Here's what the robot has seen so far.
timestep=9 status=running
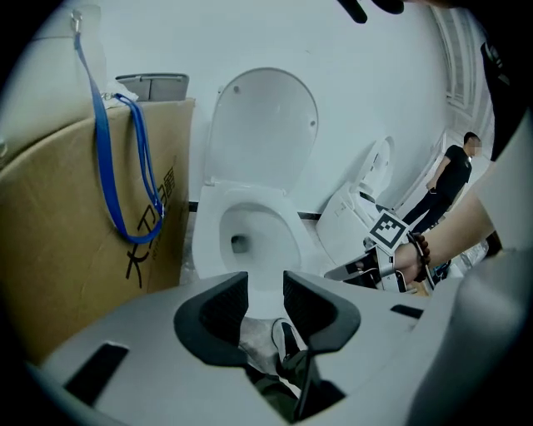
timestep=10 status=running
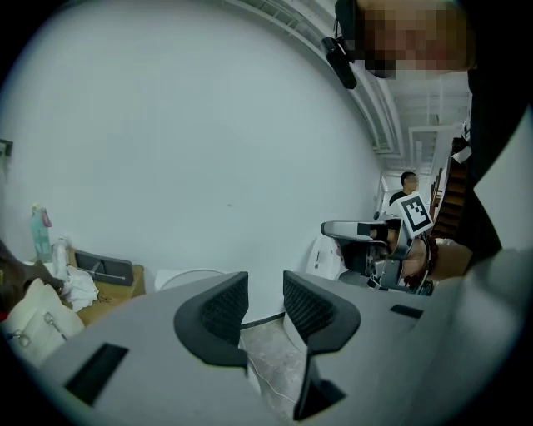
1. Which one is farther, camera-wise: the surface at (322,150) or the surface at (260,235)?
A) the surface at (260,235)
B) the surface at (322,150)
B) the surface at (322,150)
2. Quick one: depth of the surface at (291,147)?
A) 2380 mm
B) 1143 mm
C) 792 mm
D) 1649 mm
C) 792 mm
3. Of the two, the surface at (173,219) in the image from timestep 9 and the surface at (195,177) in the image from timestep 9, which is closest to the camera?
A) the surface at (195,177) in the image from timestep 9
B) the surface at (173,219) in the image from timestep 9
B) the surface at (173,219) in the image from timestep 9
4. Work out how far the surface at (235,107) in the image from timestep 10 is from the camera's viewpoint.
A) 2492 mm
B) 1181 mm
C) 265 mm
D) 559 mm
D) 559 mm
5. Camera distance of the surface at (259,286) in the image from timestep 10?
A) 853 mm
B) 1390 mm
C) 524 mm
A) 853 mm
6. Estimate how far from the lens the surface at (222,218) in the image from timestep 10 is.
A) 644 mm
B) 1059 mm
A) 644 mm
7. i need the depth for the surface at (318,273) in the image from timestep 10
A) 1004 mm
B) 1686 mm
A) 1004 mm
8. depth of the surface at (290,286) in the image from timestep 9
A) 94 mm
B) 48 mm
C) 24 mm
A) 94 mm
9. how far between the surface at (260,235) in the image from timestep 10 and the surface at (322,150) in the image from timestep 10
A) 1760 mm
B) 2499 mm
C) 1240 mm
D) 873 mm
D) 873 mm
